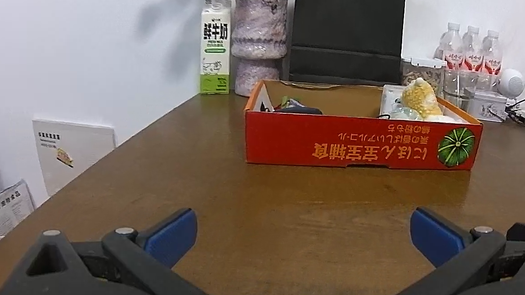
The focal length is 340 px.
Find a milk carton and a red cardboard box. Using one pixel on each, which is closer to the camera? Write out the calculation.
Milk carton: pixel (216, 12), depth ≈ 76.4 cm
Red cardboard box: pixel (348, 136), depth ≈ 42.7 cm
Depths: 42.7 < 76.4
Closer to the camera: red cardboard box
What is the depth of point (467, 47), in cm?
81.4
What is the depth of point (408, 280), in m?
0.242
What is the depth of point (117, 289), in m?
0.058
